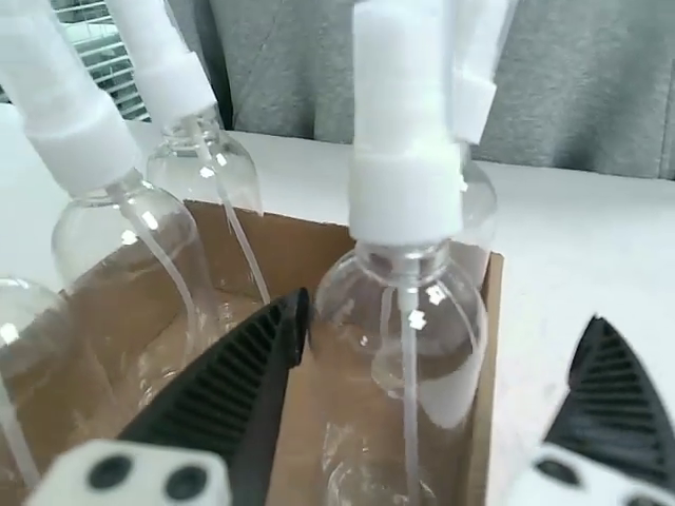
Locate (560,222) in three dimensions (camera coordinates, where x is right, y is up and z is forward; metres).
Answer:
(0.142, 0.020, 0.319)

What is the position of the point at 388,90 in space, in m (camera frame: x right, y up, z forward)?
(0.008, 0.031, 0.090)

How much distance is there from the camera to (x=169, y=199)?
147mm

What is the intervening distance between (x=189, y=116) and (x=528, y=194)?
0.878 ft

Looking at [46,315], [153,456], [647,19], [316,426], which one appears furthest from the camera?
[647,19]

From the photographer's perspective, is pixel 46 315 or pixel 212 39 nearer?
pixel 46 315

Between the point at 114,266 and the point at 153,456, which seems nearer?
the point at 153,456

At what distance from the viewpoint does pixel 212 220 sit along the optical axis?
0.192 meters

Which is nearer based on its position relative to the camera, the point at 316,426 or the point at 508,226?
the point at 316,426

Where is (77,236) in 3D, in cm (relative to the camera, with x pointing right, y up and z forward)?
(-7.5, 0.5, 13.2)

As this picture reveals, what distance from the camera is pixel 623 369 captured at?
0.319ft

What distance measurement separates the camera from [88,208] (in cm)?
13.1

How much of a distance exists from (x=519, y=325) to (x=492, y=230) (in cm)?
8.9

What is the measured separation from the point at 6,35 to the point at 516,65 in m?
0.312

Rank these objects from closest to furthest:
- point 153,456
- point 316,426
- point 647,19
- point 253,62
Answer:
1. point 153,456
2. point 316,426
3. point 647,19
4. point 253,62

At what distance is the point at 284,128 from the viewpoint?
439mm

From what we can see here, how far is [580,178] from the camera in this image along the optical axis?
37.0 centimetres

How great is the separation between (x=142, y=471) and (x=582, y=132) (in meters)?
0.372

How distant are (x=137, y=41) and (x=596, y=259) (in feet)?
0.861

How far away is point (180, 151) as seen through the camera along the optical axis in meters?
0.167

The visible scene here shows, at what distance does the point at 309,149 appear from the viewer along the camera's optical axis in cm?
42.8

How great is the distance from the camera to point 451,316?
112mm

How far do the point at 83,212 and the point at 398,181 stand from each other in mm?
90
